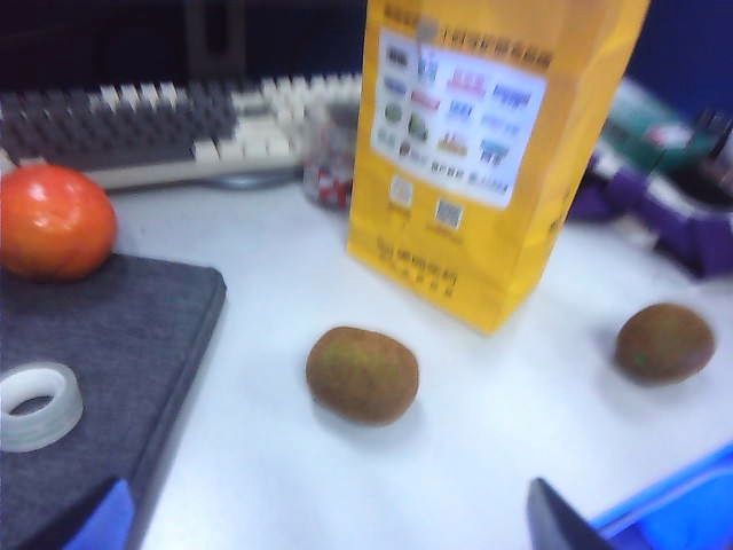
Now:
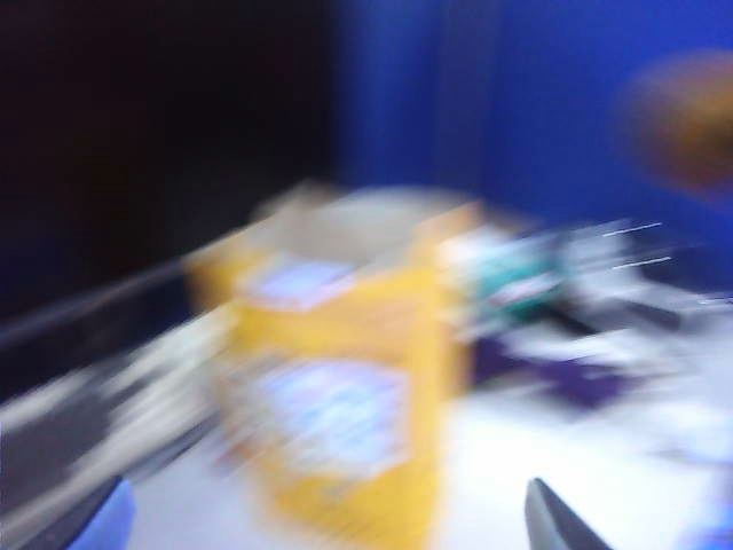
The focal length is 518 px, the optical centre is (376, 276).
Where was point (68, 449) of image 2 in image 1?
[170, 139]
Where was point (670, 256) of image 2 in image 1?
out of view
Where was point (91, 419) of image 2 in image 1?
[196, 123]
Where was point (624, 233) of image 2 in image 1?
out of view
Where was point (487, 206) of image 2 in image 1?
[639, 78]
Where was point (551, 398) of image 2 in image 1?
[661, 252]
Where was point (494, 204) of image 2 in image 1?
[649, 77]
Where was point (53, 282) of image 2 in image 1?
out of view
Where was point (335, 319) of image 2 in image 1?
out of view
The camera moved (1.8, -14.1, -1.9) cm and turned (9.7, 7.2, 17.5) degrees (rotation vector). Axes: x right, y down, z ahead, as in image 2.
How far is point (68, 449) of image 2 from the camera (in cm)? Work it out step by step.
In image 1: (170, 139)
Lens distortion: small
Without the rotation = (170, 139) rotated by (-9.7, -7.2, -17.5) degrees = (76, 303)
Parallax in y = 303 - 449 = -146 px
Pixels from centre = 303 - 276 = 27 px
Depth = (focal length * move down - pixels from centre * move ahead) / parallax = (518 * (-14.1) - 27 * (-1.9)) / (-146) = (-7303.8 - (-51.3)) / (-146) = -7252.5 / (-146) = 49.7 cm
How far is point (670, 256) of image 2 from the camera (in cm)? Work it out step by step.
In image 1: out of view, so can't triangulate
Estimated depth ≈ 71.0 cm
